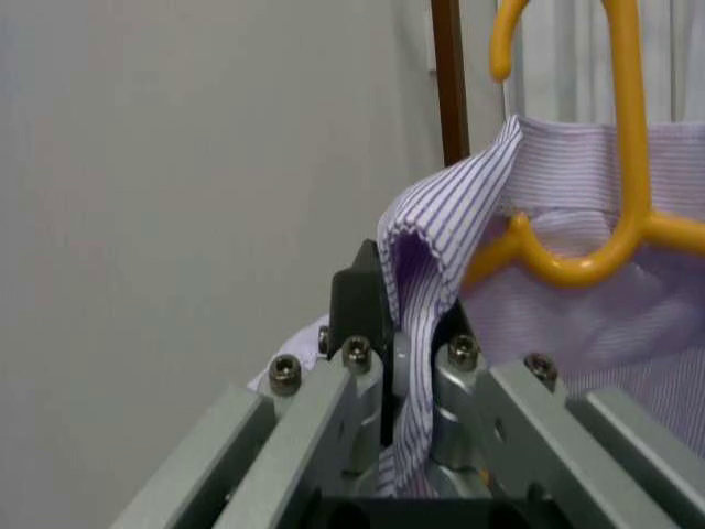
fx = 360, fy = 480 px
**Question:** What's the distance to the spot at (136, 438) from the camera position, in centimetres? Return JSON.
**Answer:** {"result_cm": 56.8}

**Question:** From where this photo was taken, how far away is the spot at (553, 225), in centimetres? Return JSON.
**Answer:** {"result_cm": 16.3}

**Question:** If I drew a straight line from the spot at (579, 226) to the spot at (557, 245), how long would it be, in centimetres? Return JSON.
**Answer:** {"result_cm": 1.2}

